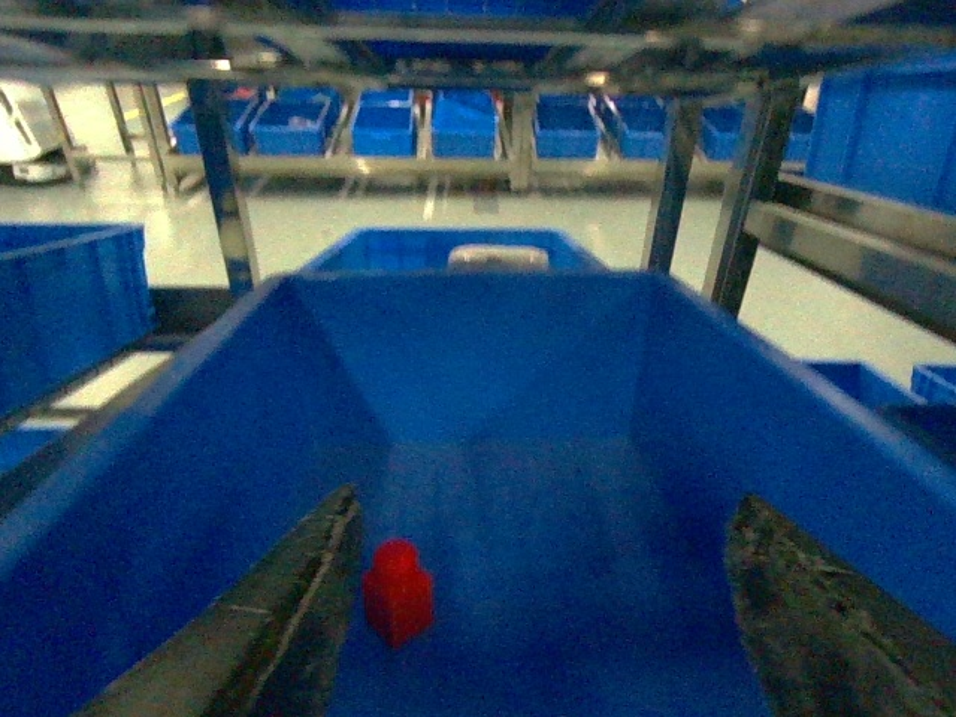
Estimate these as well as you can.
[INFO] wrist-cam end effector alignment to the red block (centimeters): left by 6.5 / down by 20.9
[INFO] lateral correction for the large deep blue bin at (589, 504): right
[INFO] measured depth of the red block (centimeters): 34.2
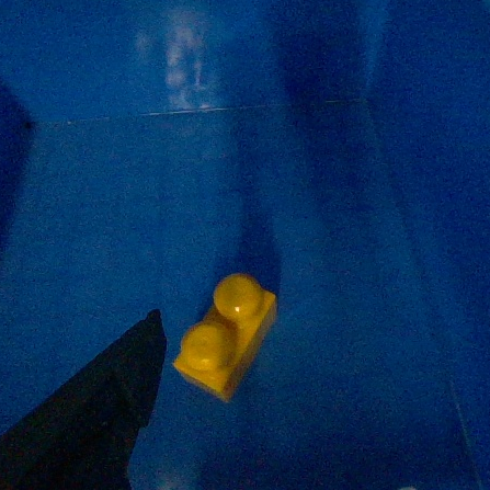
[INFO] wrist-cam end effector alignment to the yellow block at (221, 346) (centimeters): left by 5.1 / down by 9.6
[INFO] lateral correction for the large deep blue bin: right
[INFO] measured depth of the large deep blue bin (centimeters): 38.0
